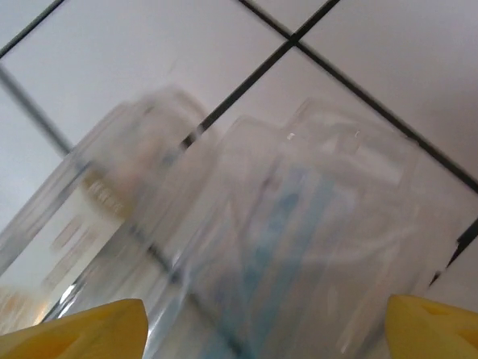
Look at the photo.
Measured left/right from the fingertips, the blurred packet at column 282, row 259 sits 7 millimetres to the right.
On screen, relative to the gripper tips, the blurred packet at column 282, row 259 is higher.
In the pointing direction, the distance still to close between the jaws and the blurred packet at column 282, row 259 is 26 millimetres.
